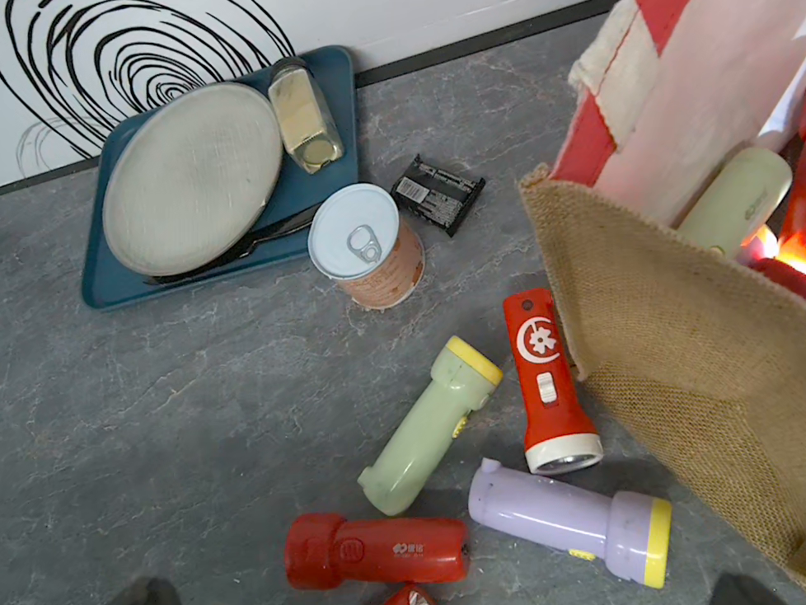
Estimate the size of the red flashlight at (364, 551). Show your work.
Actual size ≈ 12.2 cm
Endpoints: (285, 551), (466, 551)
Size in the image = 466 - 285 = 181 px
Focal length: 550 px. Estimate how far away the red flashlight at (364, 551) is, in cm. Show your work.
Distance from the camera = focal length × actual size / size in the image = 550 × 12.2 / 181 = 37.1 cm
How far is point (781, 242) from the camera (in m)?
0.34
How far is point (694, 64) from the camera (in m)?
0.27
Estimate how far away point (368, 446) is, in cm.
42.2
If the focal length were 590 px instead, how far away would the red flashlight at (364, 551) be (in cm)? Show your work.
Distance from the camera = focal length × actual size / size in the image = 590 × 12.2 / 181 = 39.8 cm
